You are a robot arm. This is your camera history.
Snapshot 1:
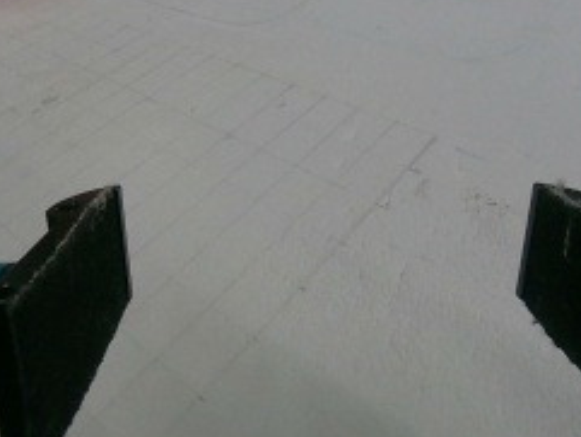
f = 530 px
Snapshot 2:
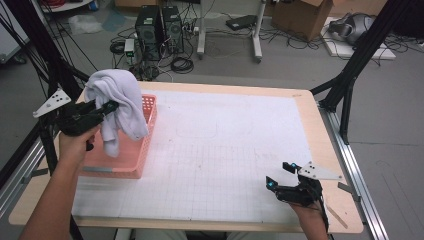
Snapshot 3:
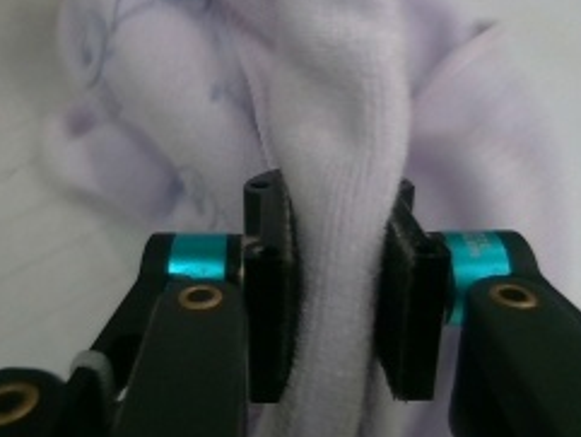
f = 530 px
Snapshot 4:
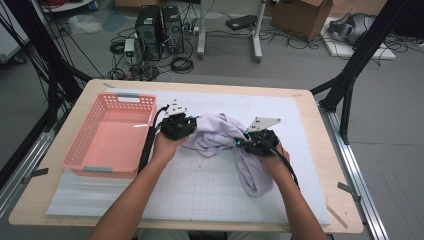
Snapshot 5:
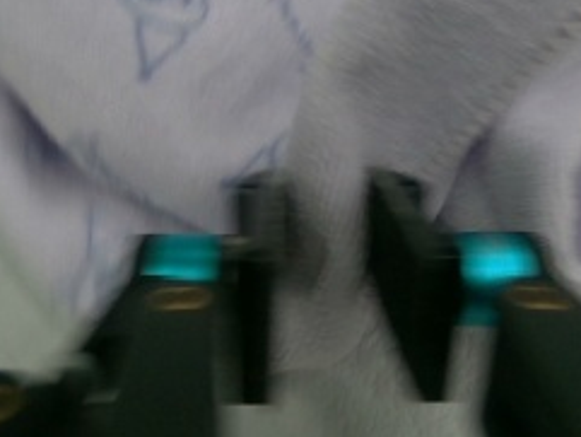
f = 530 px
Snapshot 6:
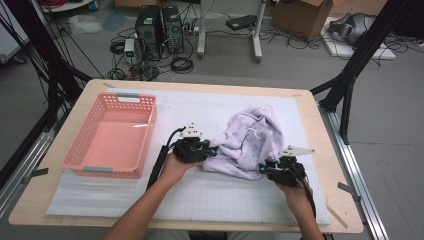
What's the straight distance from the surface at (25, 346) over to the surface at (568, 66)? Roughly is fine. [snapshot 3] 0.27 m
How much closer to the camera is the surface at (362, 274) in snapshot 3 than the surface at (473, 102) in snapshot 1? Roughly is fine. 0.15 m
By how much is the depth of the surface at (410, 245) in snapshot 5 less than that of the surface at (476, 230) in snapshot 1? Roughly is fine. 0.10 m
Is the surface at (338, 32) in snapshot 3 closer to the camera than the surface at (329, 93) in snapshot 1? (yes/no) Yes
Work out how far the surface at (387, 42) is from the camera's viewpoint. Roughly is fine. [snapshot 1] 0.28 m
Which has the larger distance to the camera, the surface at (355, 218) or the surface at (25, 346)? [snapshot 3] The surface at (25, 346)
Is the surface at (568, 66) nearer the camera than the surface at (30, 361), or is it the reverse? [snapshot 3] The surface at (30, 361)
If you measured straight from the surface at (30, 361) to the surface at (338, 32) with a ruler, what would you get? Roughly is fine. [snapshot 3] 0.13 m
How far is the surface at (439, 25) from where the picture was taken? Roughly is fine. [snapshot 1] 0.29 m
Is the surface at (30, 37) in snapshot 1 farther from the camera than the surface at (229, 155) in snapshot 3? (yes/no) Yes
